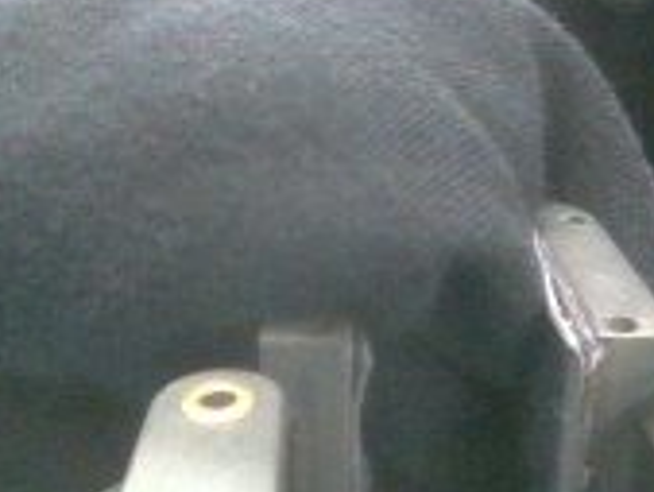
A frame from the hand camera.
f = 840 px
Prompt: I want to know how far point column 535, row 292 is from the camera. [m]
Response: 0.088 m.

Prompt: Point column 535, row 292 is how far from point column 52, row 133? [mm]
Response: 52 mm.

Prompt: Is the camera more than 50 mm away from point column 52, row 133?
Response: Yes.

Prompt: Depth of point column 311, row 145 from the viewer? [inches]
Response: 3.3 in.

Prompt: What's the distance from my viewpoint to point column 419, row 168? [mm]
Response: 86 mm.

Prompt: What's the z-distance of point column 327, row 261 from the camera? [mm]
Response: 82 mm.

